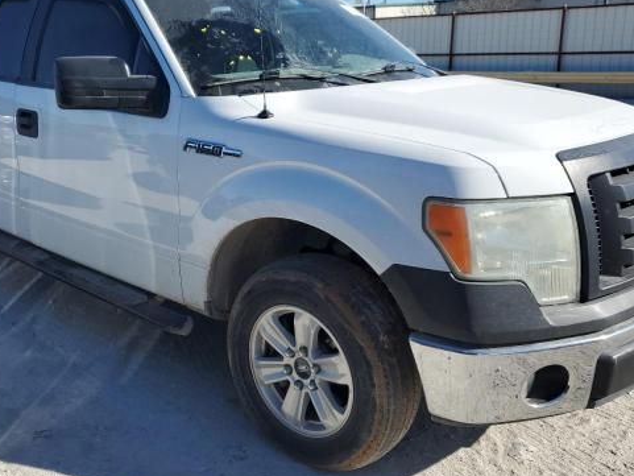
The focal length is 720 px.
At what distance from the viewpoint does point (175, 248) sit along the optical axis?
3.22m

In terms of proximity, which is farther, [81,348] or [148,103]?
[81,348]

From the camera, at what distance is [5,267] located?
212 inches

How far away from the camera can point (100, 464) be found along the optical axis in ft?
9.73

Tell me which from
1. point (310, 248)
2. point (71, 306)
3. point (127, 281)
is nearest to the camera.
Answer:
point (310, 248)

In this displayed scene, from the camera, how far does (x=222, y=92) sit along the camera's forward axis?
3.13m

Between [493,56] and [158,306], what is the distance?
2173cm

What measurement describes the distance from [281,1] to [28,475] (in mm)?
2605

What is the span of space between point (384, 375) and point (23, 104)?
2596mm

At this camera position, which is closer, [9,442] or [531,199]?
[531,199]

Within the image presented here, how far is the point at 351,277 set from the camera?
266 cm

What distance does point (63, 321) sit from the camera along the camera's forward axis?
4.39 m

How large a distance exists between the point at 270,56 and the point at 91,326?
2016 mm

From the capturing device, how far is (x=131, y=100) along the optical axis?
123 inches

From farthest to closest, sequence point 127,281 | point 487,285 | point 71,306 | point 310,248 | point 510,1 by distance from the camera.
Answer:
point 510,1, point 71,306, point 127,281, point 310,248, point 487,285

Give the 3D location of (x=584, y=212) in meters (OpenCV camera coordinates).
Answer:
(0.88, -0.08, 2.41)

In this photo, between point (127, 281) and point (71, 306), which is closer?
point (127, 281)

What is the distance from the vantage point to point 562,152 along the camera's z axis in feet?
8.07

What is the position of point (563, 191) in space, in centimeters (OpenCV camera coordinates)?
(81, -15, 239)

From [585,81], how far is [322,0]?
17490mm

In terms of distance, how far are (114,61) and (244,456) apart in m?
1.76

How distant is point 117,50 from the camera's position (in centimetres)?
347

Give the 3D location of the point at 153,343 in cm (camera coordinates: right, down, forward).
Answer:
(-93, 60, 409)
